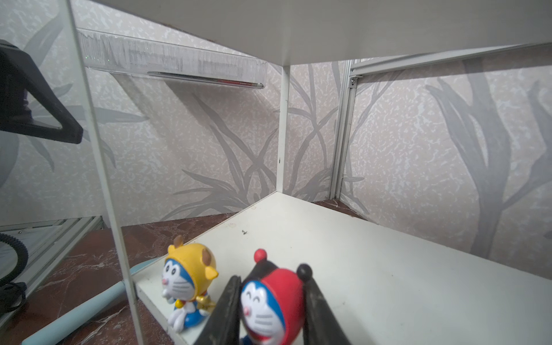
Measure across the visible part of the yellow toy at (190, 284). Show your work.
True span ~ 2.4 cm
Opposite edges: (161, 281), (208, 287)
Apparent span = sqrt((208 - 161)**2 + (287 - 281)**2) = 47 px
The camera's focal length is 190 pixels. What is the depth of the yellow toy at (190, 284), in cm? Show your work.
Depth = focal length * true span / apparent span = 190 * 2.4 / 47 = 9.7 cm
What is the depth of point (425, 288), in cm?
14.2
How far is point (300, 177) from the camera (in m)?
0.682
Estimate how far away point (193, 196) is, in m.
0.587
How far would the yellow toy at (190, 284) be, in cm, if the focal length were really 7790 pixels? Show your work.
Depth = focal length * true span / apparent span = 7790 * 2.4 / 47 = 397.8 cm
